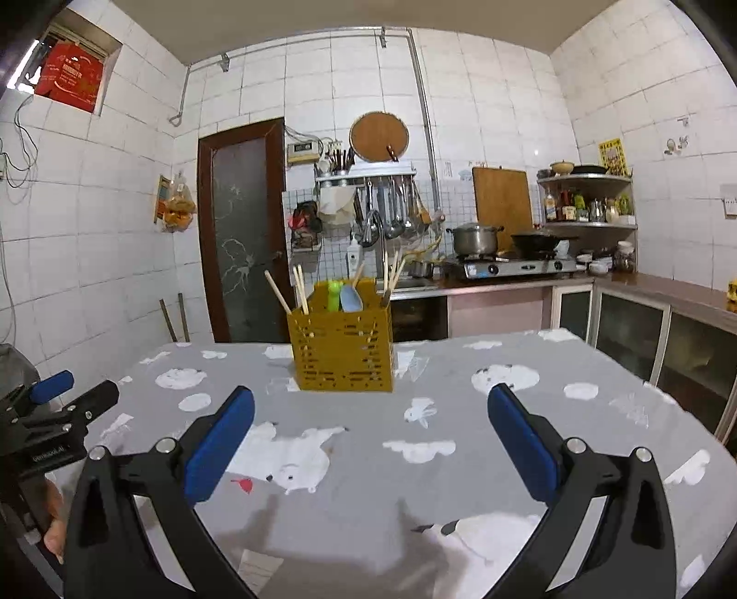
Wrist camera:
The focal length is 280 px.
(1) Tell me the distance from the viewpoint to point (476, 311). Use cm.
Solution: 124.4
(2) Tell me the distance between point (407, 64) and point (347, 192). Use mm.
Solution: 1129
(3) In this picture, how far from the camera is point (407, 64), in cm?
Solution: 145.6
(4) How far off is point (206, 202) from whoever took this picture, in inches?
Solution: 62.9
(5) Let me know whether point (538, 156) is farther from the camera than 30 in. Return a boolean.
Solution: True
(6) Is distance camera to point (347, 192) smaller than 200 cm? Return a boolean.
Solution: True
